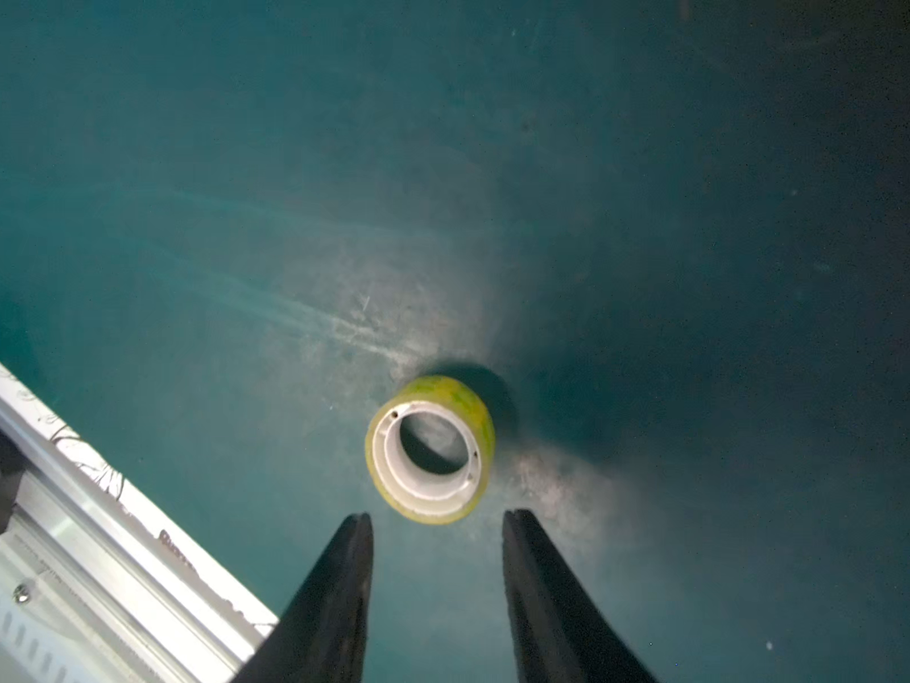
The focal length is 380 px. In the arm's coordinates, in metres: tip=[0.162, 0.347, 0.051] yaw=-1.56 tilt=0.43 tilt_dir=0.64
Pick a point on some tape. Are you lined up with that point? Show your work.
Tape: pixel (430, 449)
Going straight down, the gripper lands at: (451, 492)
Error right in the picture ≈ -0.011 m
Error up in the picture ≈ 0.006 m
Picture right, in the arm's axes = (cos(yaw), sin(yaw)) = (cos(-1.56), sin(-1.56)) = (0.011, -1.000)
Picture up, in the arm's axes = (-sin(yaw), cos(yaw)) = (1.000, 0.011)
Move = error right × picture right + error up × picture up = -0.011 × (0.011, -1.000) + 0.006 × (1.000, 0.011) = (0.006, 0.011) m
Goal = tip + move = (0.162, 0.347) + (0.006, 0.011) = (0.168, 0.358) m
Length of the move = √(0.006² + 0.011²) = 0.013 m
Lined up (within 0.02 m)? 0.013 < 0.02, so yes
